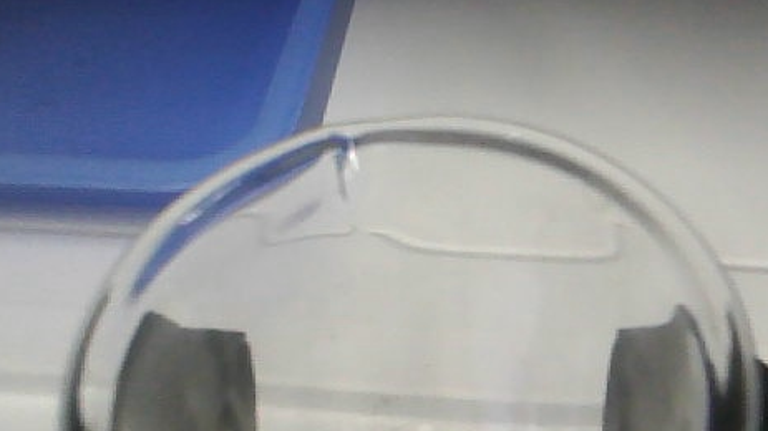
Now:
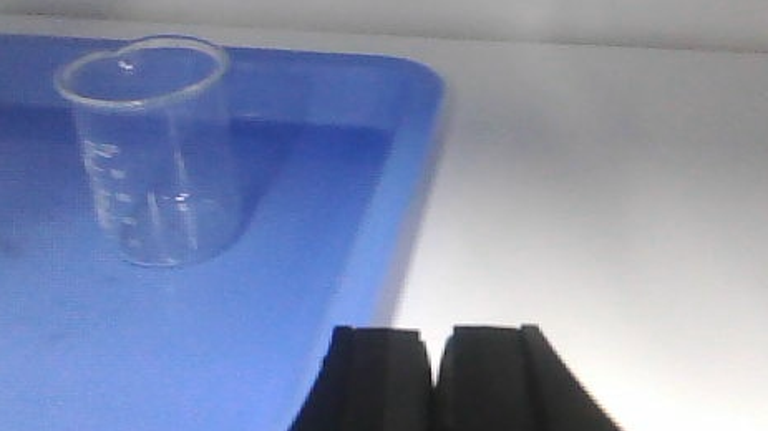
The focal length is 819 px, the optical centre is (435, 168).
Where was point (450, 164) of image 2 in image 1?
out of view
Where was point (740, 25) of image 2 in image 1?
out of view
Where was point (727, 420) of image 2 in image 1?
[582, 141]
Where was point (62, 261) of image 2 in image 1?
[35, 51]
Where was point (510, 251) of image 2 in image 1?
[420, 38]
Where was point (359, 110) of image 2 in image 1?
out of view
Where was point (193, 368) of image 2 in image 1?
[162, 121]
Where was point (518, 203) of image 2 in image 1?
[427, 4]
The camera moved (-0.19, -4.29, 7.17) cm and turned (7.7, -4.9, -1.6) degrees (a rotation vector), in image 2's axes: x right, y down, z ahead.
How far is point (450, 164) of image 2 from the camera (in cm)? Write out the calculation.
Same point in image 1: out of view, so can't triangulate
Depth ≈ 39.2 cm
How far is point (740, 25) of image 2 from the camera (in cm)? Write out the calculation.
Same point in image 1: out of view, so can't triangulate
Depth ≈ 48.9 cm
